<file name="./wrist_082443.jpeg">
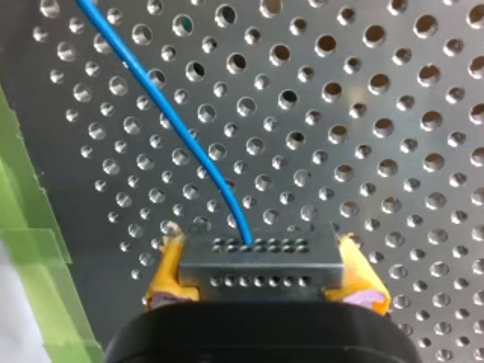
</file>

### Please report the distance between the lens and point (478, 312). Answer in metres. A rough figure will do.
0.24

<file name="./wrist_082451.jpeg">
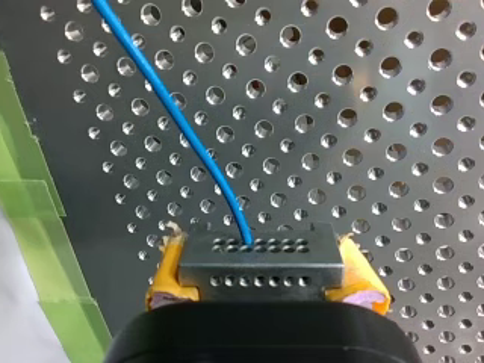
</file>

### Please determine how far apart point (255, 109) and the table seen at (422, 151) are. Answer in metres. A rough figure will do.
0.08

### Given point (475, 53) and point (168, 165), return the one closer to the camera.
point (475, 53)

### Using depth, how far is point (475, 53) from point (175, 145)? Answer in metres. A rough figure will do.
0.14

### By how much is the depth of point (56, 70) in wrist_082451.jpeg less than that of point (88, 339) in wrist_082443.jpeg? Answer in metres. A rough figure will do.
0.08

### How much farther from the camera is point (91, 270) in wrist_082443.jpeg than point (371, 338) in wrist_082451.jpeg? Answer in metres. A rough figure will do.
0.20

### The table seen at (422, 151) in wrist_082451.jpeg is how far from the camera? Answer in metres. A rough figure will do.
0.21

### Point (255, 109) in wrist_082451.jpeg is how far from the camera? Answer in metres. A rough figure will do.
0.22

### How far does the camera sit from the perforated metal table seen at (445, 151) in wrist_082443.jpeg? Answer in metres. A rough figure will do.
0.21

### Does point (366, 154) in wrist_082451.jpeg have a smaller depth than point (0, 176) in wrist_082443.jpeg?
Yes

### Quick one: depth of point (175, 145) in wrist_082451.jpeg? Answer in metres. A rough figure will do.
0.24

